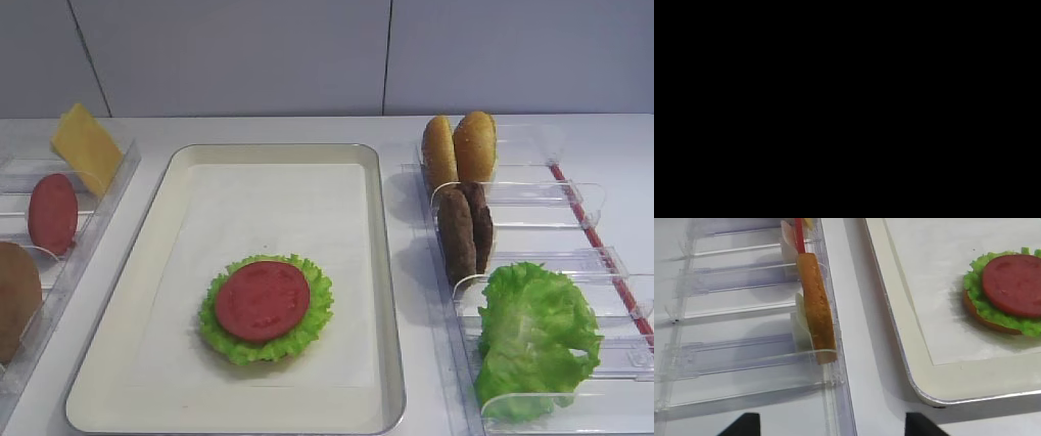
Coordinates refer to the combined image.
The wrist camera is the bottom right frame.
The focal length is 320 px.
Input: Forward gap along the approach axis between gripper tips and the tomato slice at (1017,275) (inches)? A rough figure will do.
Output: 10 in from the fingertips.
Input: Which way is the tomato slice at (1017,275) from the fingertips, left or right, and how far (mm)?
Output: About 192 mm to the right, I think.
